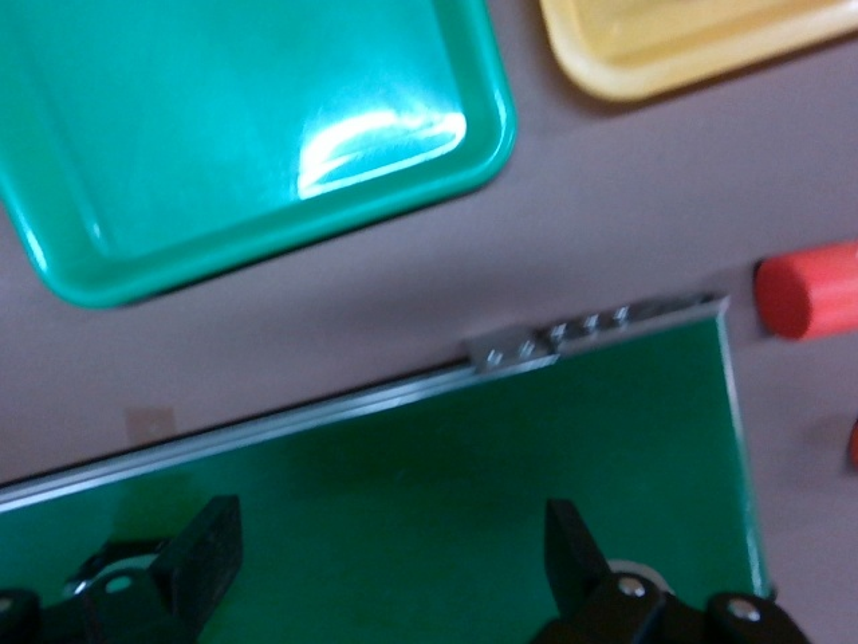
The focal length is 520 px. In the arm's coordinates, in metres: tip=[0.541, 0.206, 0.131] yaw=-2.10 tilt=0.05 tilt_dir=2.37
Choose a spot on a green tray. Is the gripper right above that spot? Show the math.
Green tray: at (189, 140)
Where the gripper would land: (408, 434)
Offset right in the picture ≈ -0.115 m
Offset up in the picture ≈ 0.139 m
Picture right, in the arm's axes = (cos(yaw), sin(yaw)) = (cos(-2.10), sin(-2.10)) = (-0.505, -0.863)
Picture up, in the arm's axes = (-sin(yaw), cos(yaw)) = (0.863, -0.505)
Move = offset right × picture right + offset up × picture up = -0.115 × (-0.505, -0.863) + 0.139 × (0.863, -0.505) = (0.178, 0.029) m
Goal = tip + move = (0.541, 0.206) + (0.178, 0.029) = (0.719, 0.235) m
Length of the move = √(0.178² + 0.029²) = 0.180 m
Lined up (within 0.02 m)? 0.180 ≥ 0.02, so no
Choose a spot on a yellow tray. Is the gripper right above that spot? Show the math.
Yellow tray: at (630, 50)
Where the gripper would land: (408, 434)
Offset right in the picture ≈ 0.114 m
Offset up in the picture ≈ 0.178 m
Picture right, in the arm's axes = (cos(yaw), sin(yaw)) = (cos(-2.10), sin(-2.10)) = (-0.505, -0.863)
Picture up, in the arm's axes = (-sin(yaw), cos(yaw)) = (0.863, -0.505)
Move = offset right × picture right + offset up × picture up = 0.114 × (-0.505, -0.863) + 0.178 × (0.863, -0.505) = (0.096, -0.188) m
Goal = tip + move = (0.541, 0.206) + (0.096, -0.188) = (0.637, 0.018) m
Length of the move = √(0.096² + (-0.188)²) = 0.211 m
Lined up (within 0.02 m)? 0.211 ≥ 0.02, so no
